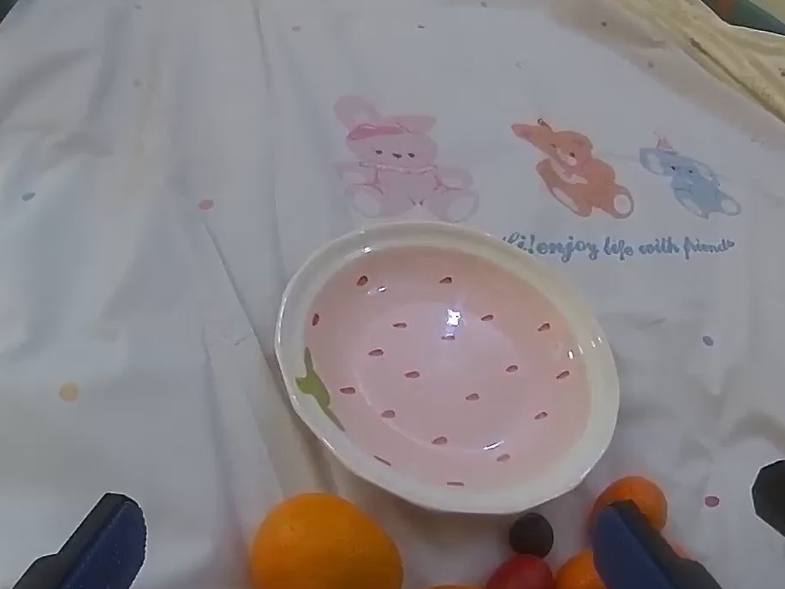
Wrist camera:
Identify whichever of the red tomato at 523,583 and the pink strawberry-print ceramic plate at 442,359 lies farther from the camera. The pink strawberry-print ceramic plate.
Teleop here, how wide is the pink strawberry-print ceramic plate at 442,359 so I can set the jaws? Approximately 197 mm.
